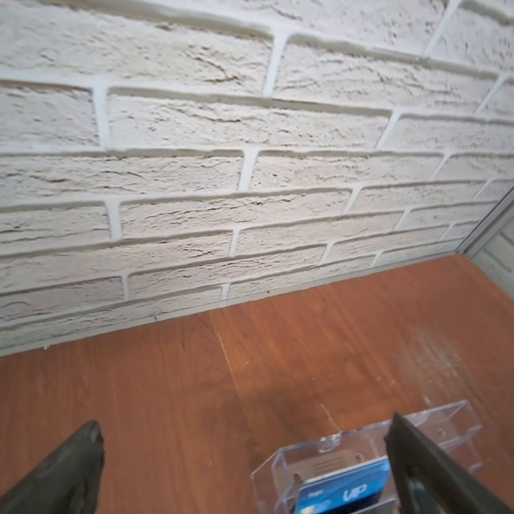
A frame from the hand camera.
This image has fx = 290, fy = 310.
The alignment correction needed for the blue VIP card in the gripper frame is 8 cm right and 16 cm down.
The approach depth from the fingertips to the blue VIP card is about 7 cm.
